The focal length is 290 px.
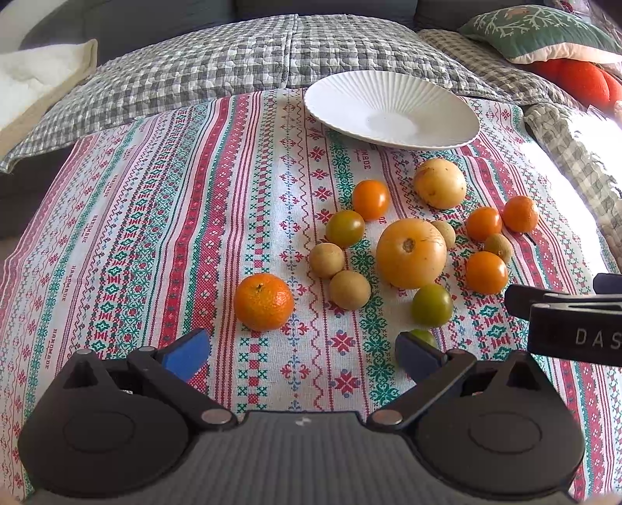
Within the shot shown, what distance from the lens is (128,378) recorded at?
0.081 metres

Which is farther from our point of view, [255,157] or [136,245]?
[255,157]

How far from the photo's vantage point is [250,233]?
237 mm

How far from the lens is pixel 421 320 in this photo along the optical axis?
0.181 meters

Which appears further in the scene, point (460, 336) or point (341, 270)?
point (341, 270)

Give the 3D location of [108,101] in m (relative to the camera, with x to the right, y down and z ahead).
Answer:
(-0.361, -0.306, 0.385)

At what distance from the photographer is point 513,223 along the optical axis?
21.6 centimetres

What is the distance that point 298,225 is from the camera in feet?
0.790

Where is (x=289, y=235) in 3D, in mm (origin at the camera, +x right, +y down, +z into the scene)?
(-11, -24, 234)

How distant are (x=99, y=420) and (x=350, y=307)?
0.166 metres

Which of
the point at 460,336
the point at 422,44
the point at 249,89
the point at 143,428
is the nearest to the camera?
the point at 143,428

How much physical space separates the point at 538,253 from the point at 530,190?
9.8cm

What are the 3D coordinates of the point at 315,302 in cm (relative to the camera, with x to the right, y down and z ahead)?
(1.0, 2.5, 20.3)

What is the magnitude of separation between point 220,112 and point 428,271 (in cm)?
35.1

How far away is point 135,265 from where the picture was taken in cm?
22.8

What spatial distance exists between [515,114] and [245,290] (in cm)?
47.3

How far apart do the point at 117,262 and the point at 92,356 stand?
0.191 metres

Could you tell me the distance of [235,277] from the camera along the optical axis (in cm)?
21.3

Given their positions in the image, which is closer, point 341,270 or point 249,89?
point 341,270

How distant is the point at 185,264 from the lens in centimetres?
22.5

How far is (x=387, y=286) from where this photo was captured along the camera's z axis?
0.683 ft

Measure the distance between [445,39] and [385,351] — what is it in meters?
0.830

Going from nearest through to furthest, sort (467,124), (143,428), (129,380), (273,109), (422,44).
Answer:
(143,428), (129,380), (467,124), (273,109), (422,44)
